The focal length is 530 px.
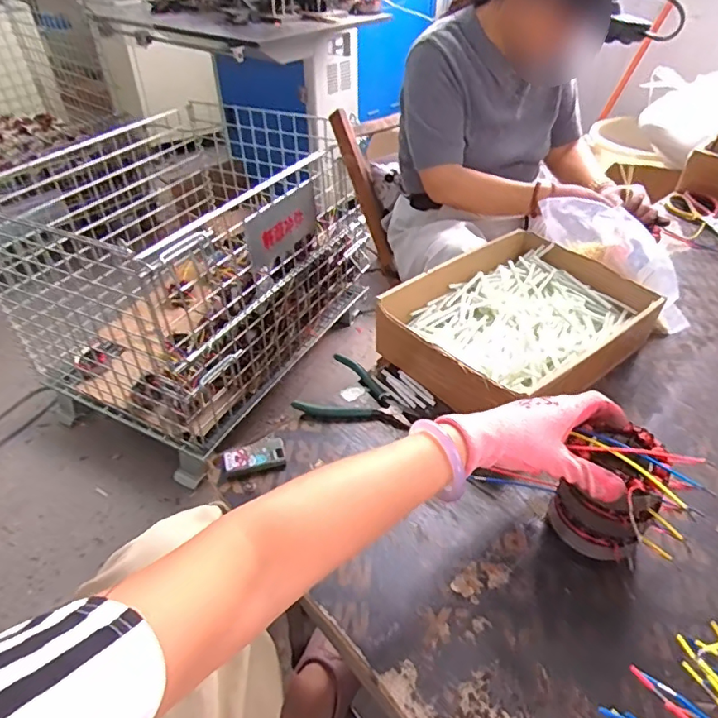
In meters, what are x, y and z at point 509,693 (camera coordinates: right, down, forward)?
(0.122, 0.270, 0.423)

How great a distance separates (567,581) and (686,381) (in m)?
0.36

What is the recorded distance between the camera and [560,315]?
2.316 ft

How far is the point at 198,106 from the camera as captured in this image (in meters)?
1.56

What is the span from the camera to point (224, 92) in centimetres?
183.3

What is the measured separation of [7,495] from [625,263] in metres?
1.38

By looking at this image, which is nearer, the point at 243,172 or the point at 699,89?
the point at 699,89

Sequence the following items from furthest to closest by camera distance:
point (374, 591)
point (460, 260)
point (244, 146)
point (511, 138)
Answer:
point (244, 146), point (511, 138), point (460, 260), point (374, 591)

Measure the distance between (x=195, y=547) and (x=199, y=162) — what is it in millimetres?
1575

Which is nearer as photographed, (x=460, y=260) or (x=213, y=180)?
(x=460, y=260)

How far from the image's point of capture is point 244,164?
5.110 feet

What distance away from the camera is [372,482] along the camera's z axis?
0.38 metres

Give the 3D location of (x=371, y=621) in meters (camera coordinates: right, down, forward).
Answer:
(0.011, 0.233, 0.466)

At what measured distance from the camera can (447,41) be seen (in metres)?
0.95

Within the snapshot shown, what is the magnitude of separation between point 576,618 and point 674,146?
1316 mm

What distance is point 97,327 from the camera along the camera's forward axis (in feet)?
4.79

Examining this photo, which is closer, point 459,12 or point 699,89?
point 459,12

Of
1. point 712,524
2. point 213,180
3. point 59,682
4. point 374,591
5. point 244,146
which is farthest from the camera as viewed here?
point 213,180

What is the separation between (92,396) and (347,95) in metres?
1.36

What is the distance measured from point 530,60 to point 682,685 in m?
0.99

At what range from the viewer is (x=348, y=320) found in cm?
167.7

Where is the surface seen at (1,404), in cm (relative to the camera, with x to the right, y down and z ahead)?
(-103.2, 13.0, 151.6)

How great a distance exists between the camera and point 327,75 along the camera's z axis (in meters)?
1.81
